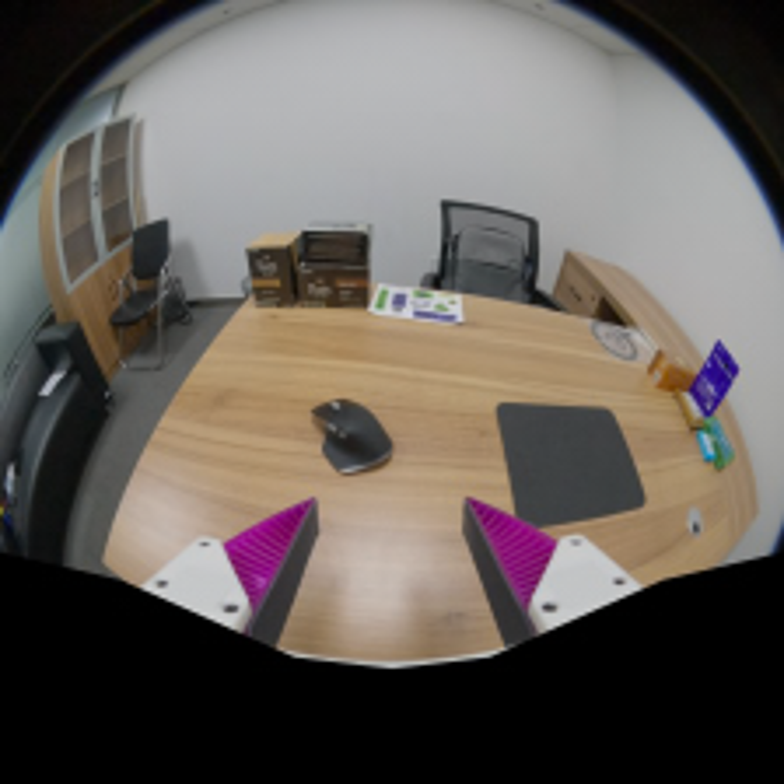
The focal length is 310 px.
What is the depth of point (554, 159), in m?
1.14
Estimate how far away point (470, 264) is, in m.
0.99
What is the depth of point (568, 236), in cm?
145.8
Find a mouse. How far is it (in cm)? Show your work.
Location: (355, 442)
Endpoints: (344, 401), (363, 469)
Span in the image = sqrt((363 - 344)**2 + (469 - 401)**2) = 71 px
True span ~ 8.9 cm
Depth = focal length * true span / span in the image = 310 * 8.9 / 71 = 38.9 cm
